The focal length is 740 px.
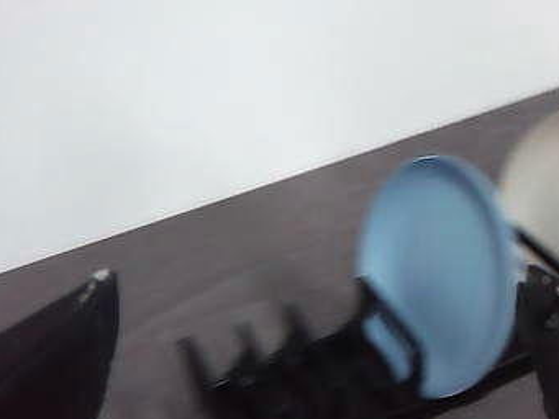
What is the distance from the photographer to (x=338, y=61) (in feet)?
2.947

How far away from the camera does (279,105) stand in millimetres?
905

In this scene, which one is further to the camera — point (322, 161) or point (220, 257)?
point (322, 161)

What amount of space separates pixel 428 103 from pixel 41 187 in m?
0.495

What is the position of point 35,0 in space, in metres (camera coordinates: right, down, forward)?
(-0.246, -0.211, 0.751)

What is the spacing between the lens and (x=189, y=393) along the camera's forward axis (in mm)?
700

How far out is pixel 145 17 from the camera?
795 millimetres

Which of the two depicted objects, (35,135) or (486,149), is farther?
(486,149)

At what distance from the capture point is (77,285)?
2.789 ft

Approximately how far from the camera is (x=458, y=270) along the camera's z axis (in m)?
0.623

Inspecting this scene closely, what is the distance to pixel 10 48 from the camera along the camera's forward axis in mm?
768

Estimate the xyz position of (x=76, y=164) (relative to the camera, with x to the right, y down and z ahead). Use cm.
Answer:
(-23.0, -5.2, 85.8)

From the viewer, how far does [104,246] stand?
2.963 feet

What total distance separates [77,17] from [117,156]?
0.170 metres

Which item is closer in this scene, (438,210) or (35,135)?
(438,210)

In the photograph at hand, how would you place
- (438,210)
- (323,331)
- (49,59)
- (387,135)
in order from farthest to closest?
(387,135) → (49,59) → (323,331) → (438,210)

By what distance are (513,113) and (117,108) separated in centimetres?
51.9

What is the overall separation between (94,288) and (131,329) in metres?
0.673

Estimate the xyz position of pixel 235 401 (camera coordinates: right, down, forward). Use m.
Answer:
(-0.036, 0.161, 0.646)

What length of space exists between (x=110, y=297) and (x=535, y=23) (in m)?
0.949

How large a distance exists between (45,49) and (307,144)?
337mm

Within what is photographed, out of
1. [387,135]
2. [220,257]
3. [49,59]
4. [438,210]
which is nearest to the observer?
[438,210]

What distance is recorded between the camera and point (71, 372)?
113 millimetres
